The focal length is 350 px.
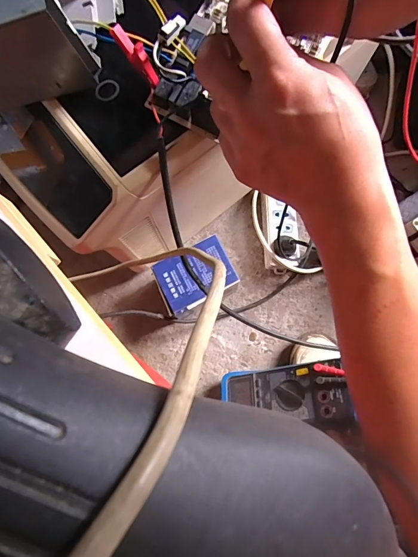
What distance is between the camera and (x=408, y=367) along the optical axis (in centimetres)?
21.3

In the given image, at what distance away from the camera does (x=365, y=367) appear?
223 mm

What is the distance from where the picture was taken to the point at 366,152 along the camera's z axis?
0.20m

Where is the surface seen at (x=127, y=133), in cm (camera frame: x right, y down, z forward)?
(-13.4, -23.9, 57.3)

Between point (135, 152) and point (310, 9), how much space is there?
1.415 feet

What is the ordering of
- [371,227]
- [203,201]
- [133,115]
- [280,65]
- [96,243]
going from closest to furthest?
[280,65] < [371,227] < [96,243] < [203,201] < [133,115]

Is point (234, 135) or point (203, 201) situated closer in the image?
point (234, 135)

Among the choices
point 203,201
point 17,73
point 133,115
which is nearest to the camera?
point 17,73

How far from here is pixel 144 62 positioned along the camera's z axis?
298mm

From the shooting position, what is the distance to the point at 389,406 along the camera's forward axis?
0.712 ft

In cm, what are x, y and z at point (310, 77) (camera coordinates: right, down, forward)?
(5.4, -10.6, 18.3)

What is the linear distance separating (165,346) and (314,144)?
1.504 ft

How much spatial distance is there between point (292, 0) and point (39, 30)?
0.18 m

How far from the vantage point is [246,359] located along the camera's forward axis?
58.8 centimetres

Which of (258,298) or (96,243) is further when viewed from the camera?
(258,298)

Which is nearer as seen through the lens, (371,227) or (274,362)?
(371,227)

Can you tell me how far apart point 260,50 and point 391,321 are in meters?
0.17

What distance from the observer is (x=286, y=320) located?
23.42 inches

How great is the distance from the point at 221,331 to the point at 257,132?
1.419 ft

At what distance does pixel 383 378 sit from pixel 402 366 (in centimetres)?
1.4

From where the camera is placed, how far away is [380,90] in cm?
65.6

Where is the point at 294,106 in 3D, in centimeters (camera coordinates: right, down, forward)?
(4.6, -9.3, 18.7)

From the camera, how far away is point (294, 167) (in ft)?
0.69
